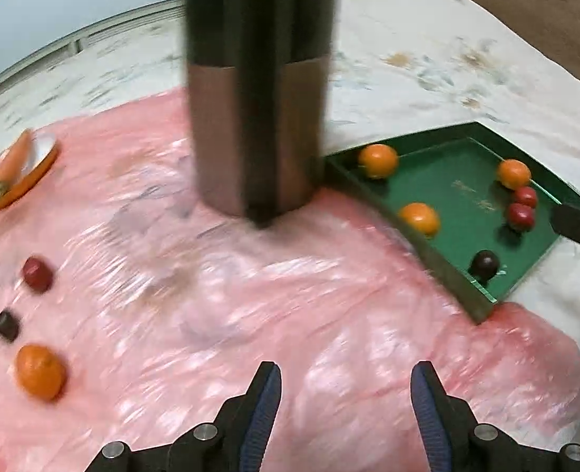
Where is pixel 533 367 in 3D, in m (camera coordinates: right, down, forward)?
(0.167, 0.087, 0.163)

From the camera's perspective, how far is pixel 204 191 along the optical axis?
33.0cm

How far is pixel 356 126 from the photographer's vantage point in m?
0.43

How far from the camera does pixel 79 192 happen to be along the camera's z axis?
339 mm

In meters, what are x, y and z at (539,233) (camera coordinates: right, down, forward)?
(0.286, -0.014, 0.296)

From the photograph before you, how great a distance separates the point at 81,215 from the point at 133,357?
0.20 metres

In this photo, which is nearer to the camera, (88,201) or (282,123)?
(282,123)

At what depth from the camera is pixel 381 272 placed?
0.811 ft

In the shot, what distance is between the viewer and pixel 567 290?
0.785 feet

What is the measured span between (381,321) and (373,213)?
11.6cm

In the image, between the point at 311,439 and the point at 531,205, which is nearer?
the point at 311,439

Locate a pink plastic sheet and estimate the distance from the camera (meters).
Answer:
[289,353], 0.196 meters

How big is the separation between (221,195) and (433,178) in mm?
242

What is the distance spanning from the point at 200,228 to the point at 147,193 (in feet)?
0.29

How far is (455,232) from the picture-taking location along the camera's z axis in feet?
0.96

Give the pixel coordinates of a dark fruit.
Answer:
(7, 325)

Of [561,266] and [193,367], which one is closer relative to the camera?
[193,367]

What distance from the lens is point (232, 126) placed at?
25.3 cm

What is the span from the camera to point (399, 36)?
0.67 metres
